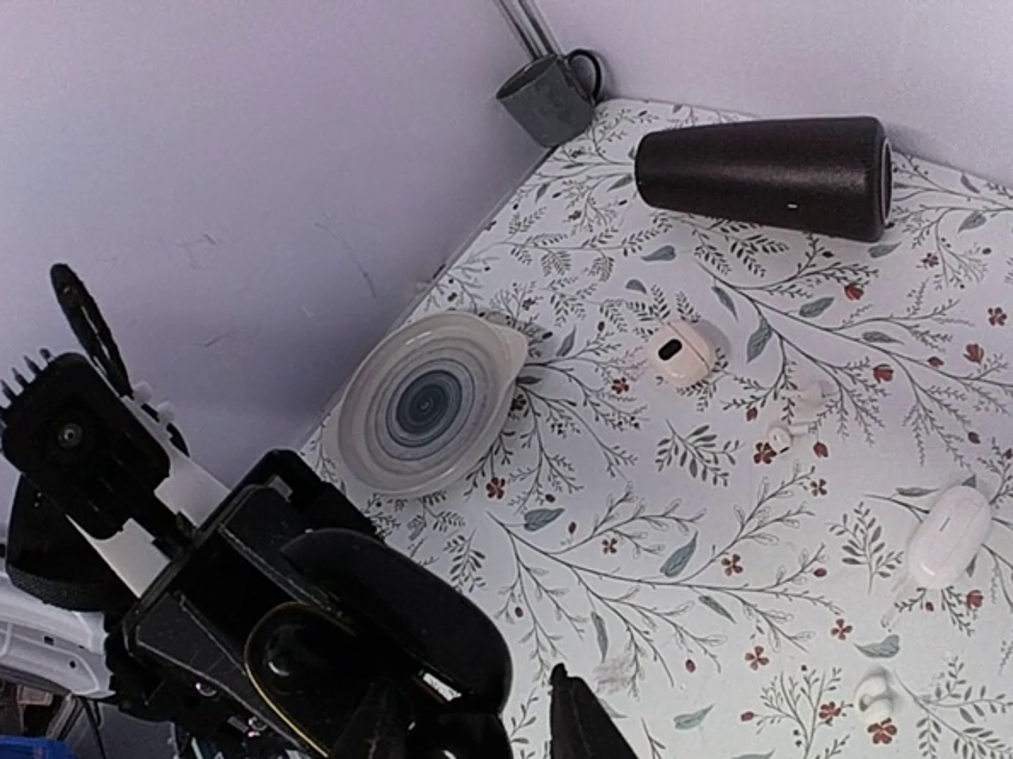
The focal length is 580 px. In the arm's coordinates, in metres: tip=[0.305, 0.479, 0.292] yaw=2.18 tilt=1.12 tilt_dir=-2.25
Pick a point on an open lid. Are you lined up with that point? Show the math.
Open lid: at (416, 623)
Spot straight below the gripper: (476, 703)
Gap right in the picture ≈ -0.004 m
Gap up in the picture ≈ 0.012 m
Picture right, in the arm's axes = (cos(yaw), sin(yaw)) = (cos(2.18), sin(2.18)) = (-0.572, 0.820)
Picture up, in the arm's axes = (-sin(yaw), cos(yaw)) = (-0.820, -0.572)
Move = gap right * picture right + gap up * picture up = -0.004 * (-0.572, 0.820) + 0.012 * (-0.820, -0.572) = (-0.008, -0.010) m
Target = tip + move = (0.305, 0.479) + (-0.008, -0.010) = (0.297, 0.469) m
Length of the move = sqrt((-0.008)^2 + (-0.010)^2) = 0.013 m
Lined up (within 0.02 m)? 0.013 < 0.02, so yes
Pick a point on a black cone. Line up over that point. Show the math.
Black cone: at (766, 174)
Spot straight below the gripper: (476, 703)
Gap right in the picture ≈ 0.142 m
Gap up in the picture ≈ 0.341 m
Picture right, in the arm's axes = (cos(yaw), sin(yaw)) = (cos(2.18), sin(2.18)) = (-0.572, 0.820)
Picture up, in the arm's axes = (-sin(yaw), cos(yaw)) = (-0.820, -0.572)
Move = gap right * picture right + gap up * picture up = 0.142 * (-0.572, 0.820) + 0.341 * (-0.820, -0.572) = (-0.361, -0.079) m
Target = tip + move = (0.305, 0.479) + (-0.361, -0.079) = (-0.056, 0.400) m
Length of the move = sqrt((-0.361)^2 + (-0.079)^2) = 0.370 m
Lined up already (within 0.02 m)? 0.370 >= 0.02, so no
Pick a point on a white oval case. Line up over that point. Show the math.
White oval case: at (950, 538)
Spot straight below the gripper: (476, 703)
Gap right in the picture ≈ 0.163 m
Gap up in the picture ≈ 0.062 m
Picture right, in the arm's axes = (cos(yaw), sin(yaw)) = (cos(2.18), sin(2.18)) = (-0.572, 0.820)
Picture up, in the arm's axes = (-sin(yaw), cos(yaw)) = (-0.820, -0.572)
Move = gap right * picture right + gap up * picture up = 0.163 * (-0.572, 0.820) + 0.062 * (-0.820, -0.572) = (-0.144, 0.098) m
Target = tip + move = (0.305, 0.479) + (-0.144, 0.098) = (0.161, 0.577) m
Length of the move = sqrt((-0.144)^2 + 0.098^2) = 0.174 m
Lined up already (within 0.02 m)? 0.174 >= 0.02, so no
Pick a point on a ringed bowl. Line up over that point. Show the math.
Ringed bowl: at (425, 405)
Spot straight below the gripper: (476, 703)
Gap right in the picture ≈ -0.200 m
Gap up in the picture ≈ 0.291 m
Picture right, in the arm's axes = (cos(yaw), sin(yaw)) = (cos(2.18), sin(2.18)) = (-0.572, 0.820)
Picture up, in the arm's axes = (-sin(yaw), cos(yaw)) = (-0.820, -0.572)
Move = gap right * picture right + gap up * picture up = -0.200 * (-0.572, 0.820) + 0.291 * (-0.820, -0.572) = (-0.124, -0.330) m
Target = tip + move = (0.305, 0.479) + (-0.124, -0.330) = (0.181, 0.149) m
Length of the move = sqrt((-0.124)^2 + (-0.330)^2) = 0.353 m
Lined up already (within 0.02 m)? 0.353 >= 0.02, so no
